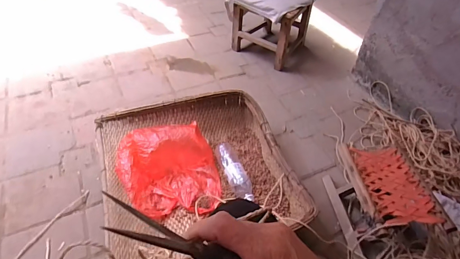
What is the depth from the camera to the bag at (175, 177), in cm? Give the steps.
Edge pixels: (118, 179), (214, 157)
Real size across the line of sight ≈ 30.4 cm
Apparent size = √((214 − 118)² + (179 − 157)²) = 98 px
Focal length ≈ 320 px
Distance from the camera = focal length × real size ÷ apparent size = 320 × 30.4 ÷ 98 = 99.3 cm
